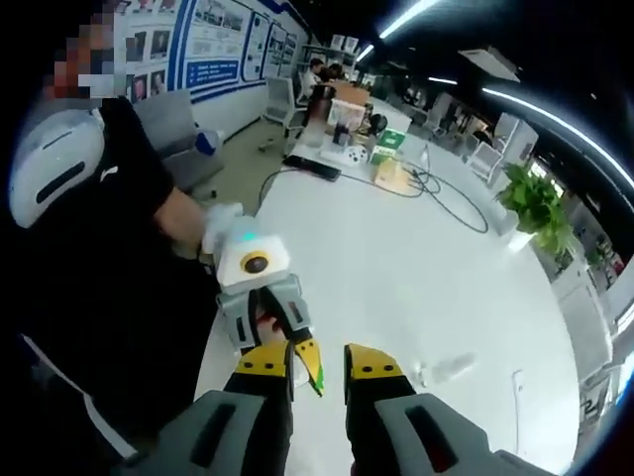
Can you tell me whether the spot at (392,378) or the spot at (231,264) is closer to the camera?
The spot at (392,378)
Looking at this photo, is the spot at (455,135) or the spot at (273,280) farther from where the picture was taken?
The spot at (455,135)
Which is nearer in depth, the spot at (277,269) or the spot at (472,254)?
The spot at (277,269)
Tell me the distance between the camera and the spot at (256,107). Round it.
114 inches
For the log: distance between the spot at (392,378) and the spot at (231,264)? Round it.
6 inches
